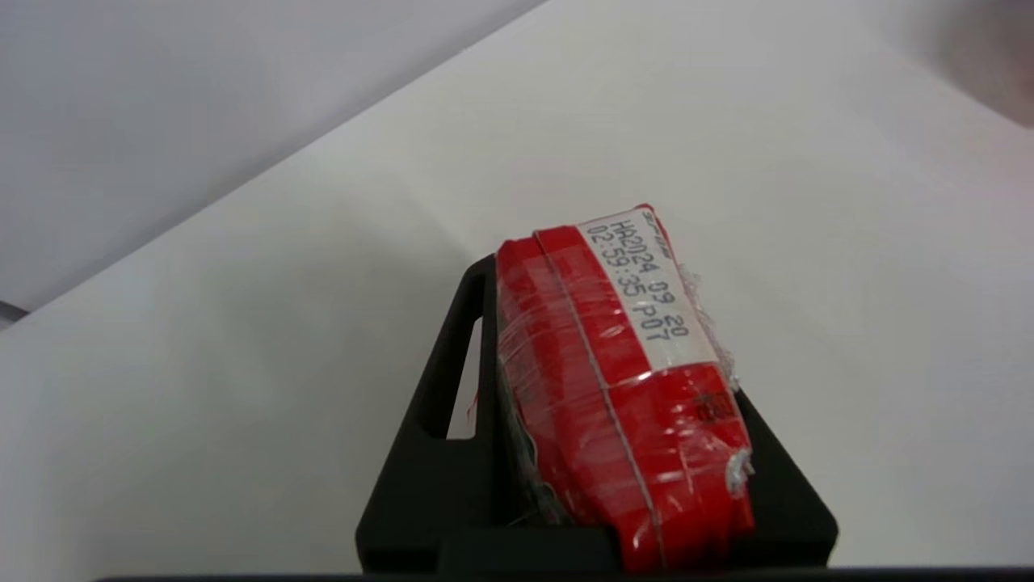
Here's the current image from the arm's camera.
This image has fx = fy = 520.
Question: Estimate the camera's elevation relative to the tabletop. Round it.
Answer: The camera is at 16 centimeters.

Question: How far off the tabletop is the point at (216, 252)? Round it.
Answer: It's 0 centimeters up.

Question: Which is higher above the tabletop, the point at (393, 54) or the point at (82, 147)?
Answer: The point at (82, 147) is higher.

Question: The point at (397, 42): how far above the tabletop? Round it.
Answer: Its height is 2 centimeters.

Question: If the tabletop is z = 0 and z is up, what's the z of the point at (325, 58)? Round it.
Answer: It's 3 centimeters up.

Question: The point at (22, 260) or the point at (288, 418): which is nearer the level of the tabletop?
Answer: The point at (288, 418) is lower.

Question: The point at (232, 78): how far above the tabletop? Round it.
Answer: Its height is 4 centimeters.

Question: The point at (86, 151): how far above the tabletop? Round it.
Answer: Its height is 4 centimeters.

